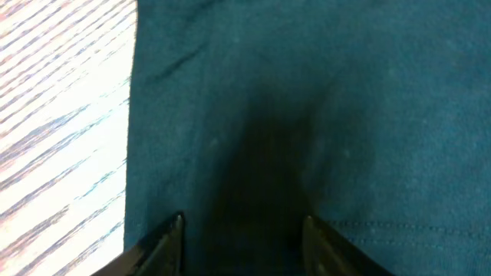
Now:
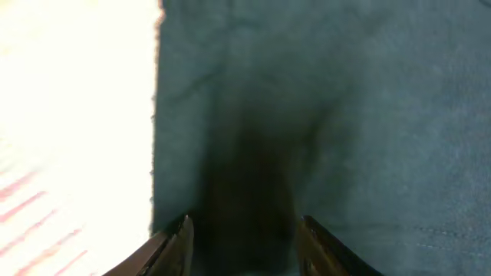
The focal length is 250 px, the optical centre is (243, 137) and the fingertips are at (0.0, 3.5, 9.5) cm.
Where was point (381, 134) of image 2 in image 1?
[387, 119]
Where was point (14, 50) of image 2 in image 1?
out of view
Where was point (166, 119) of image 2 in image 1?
[143, 99]
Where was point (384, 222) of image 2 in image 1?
[390, 220]
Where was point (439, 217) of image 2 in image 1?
[451, 214]
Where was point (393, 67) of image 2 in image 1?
[402, 42]
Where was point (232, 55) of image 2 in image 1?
[217, 31]
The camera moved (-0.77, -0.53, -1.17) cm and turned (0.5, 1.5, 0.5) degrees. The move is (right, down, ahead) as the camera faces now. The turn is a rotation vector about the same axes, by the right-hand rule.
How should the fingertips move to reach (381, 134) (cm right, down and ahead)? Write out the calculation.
In image 1: (387, 119)
Lens distortion: small
Corrected for the turn = (387, 119) rotated by (-0.5, -1.5, -0.5) degrees = (378, 120)
Parallax in y = 120 − 134 = -14 px
Pixels from centre = 120 − 137 = -17 px
Depth = (focal length × move down − pixels from centre × move ahead) / parallax = (250 × (-0.53) − (-17) × (-1.17)) / (-14) = (-132.5 − 19.89) / (-14) = -152.39 / (-14) = 10.9 cm
Right of the camera = (x − centre x) × depth / focal length = (381 − 243) × 10.9 / 250 = 6.0 cm
Down from the camera = (y − centre y) × depth / focal length = (134 − 137) × 10.9 / 250 = -0.1 cm
From the fingertips = (right, down, depth) − fingertips = (6.0, -0.1, 10.9) − (0.0, 3.5, 9.5) = (6.0, -3.6, 1.4) cm
Between the fingers? no
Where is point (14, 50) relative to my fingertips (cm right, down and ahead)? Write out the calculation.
In image 1: out of view, so can't triangulate
Depth by eye ≈ 10.5 cm
Right of the camera = (x − centre x) × depth / focal length = (14 − 243) × 10.5 / 250 = -9.6 cm
Down from the camera = (y − centre y) × depth / focal length = (50 − 137) × 10.5 / 250 = -3.7 cm
From the fingertips = (right, down, depth) − fingertips = (-9.6, -3.7, 10.5) − (0.0, 3.5, 9.5) = (-9.6, -7.2, 1.0) cm
Between the fingers? no
